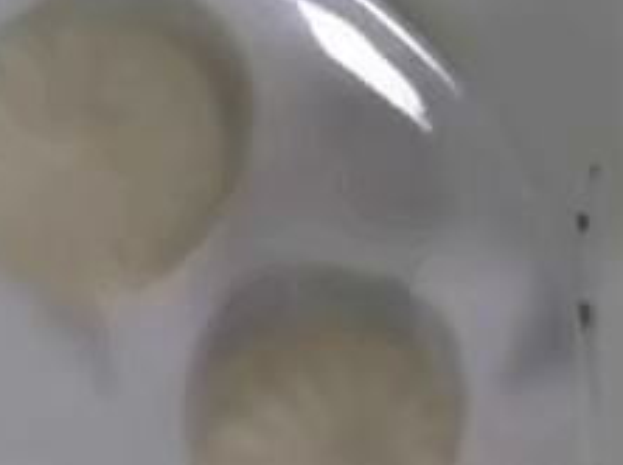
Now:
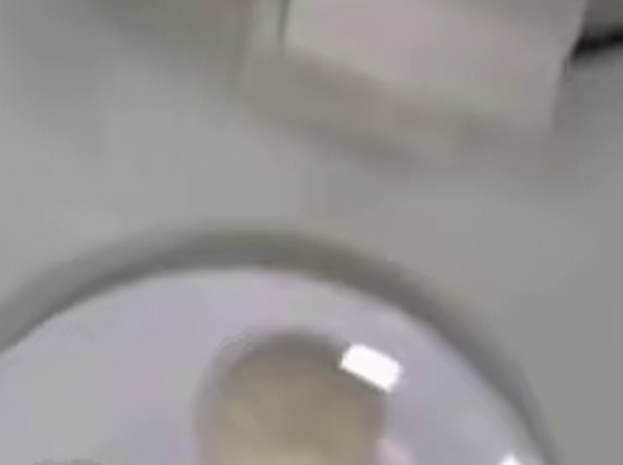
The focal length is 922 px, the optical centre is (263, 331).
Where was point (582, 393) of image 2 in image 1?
[540, 94]
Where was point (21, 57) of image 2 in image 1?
out of view
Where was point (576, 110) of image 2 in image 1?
out of view
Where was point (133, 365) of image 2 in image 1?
out of view
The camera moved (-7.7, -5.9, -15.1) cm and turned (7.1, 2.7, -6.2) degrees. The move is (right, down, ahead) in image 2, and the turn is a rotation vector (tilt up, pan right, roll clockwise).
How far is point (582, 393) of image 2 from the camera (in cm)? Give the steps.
In image 1: (540, 94)
Lens distortion: small
Corrected for the turn = (540, 94) rotated by (-7.1, -2.7, 6.2) degrees = (505, 242)
Shift in y = 242 - 393 = -151 px
Pixels from centre = 242 - 331 = -89 px
Depth = (focal length · move down - pixels from centre · move ahead) / shift = (922 · (-5.9) - (-89) · (-15.1)) / (-151) = (-5439.8 - 1343.9) / (-151) = -6783.7 / (-151) = 44.9 cm
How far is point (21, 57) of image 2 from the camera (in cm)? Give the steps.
In image 1: out of view, so can't triangulate
Estimated depth ≈ 40.6 cm
